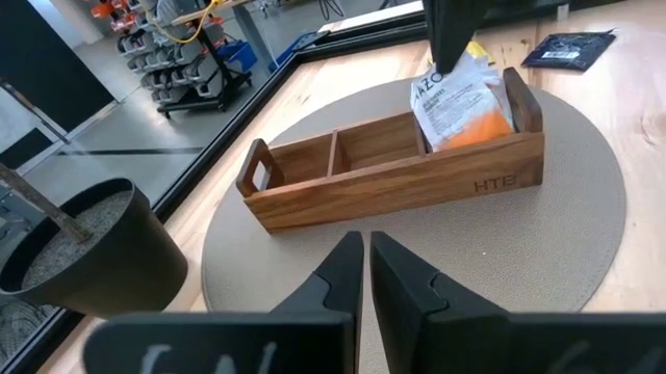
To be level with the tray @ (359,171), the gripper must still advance 16.3 centimeters.
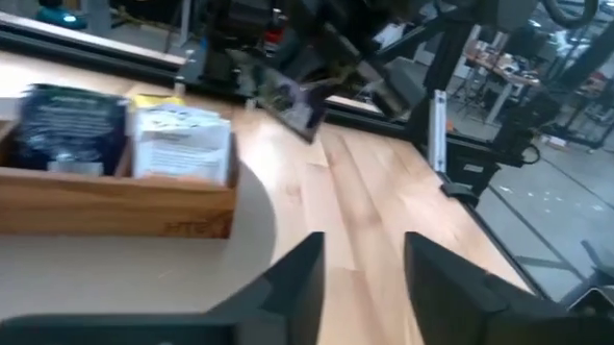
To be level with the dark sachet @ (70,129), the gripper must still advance 15.3 centimeters.
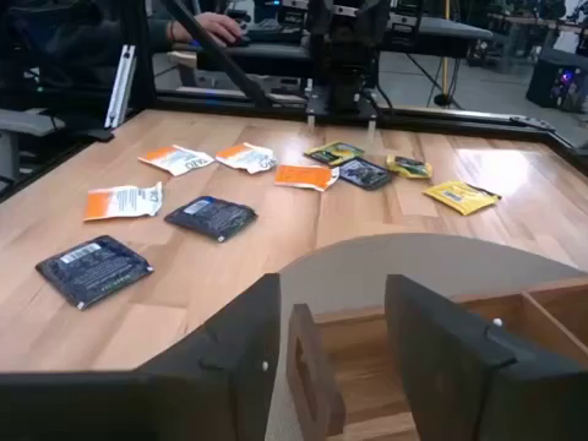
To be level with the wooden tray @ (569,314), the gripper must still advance 14.8 centimeters.
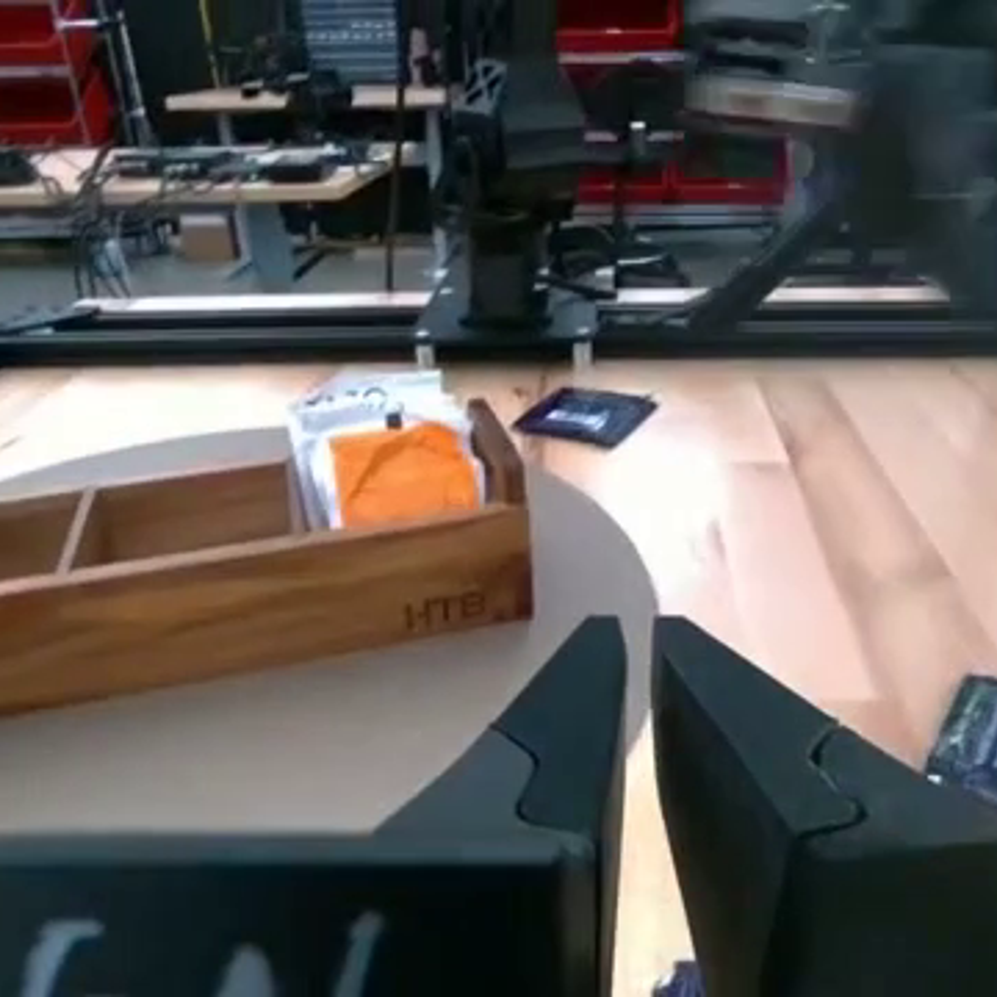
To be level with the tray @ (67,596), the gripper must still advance 16.6 centimeters.
